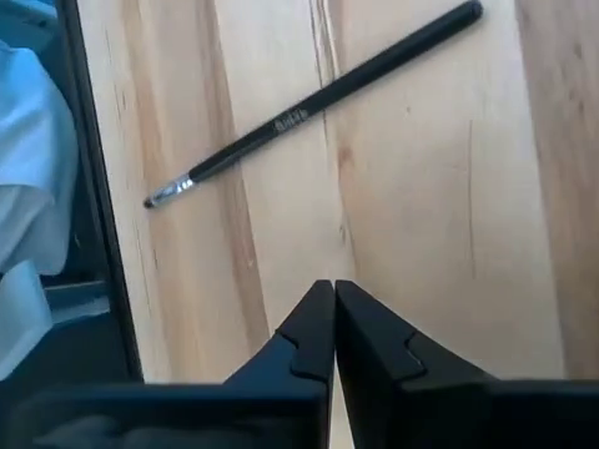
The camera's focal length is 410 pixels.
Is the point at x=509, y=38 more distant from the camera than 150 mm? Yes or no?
no
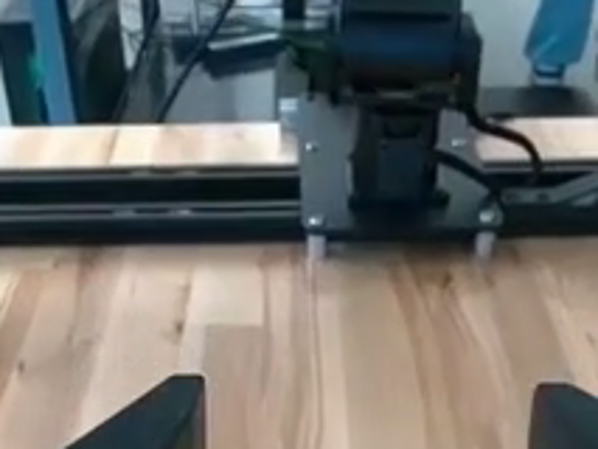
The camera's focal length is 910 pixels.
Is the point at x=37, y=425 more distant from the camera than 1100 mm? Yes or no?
no
